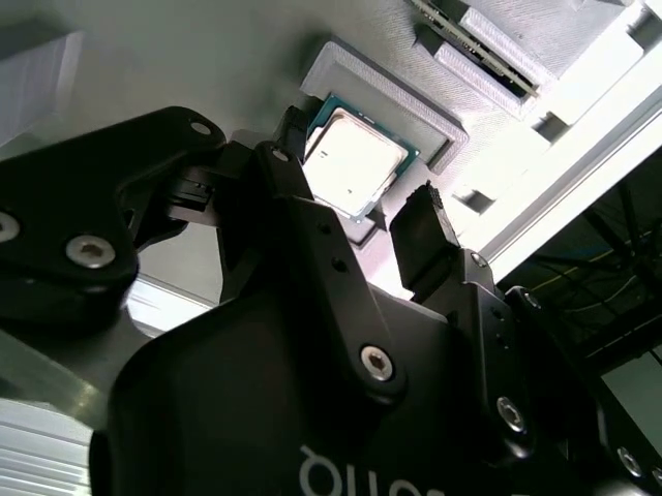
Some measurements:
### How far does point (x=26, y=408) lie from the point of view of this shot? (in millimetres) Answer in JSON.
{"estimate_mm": 277}

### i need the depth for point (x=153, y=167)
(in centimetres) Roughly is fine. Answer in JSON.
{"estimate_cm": 9}

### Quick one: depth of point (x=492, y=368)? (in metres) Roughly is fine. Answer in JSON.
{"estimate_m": 0.08}

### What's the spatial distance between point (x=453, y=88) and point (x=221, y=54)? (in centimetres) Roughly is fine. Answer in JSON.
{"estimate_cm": 8}

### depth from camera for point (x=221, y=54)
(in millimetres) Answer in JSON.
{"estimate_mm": 134}

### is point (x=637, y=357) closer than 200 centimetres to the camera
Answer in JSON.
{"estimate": true}

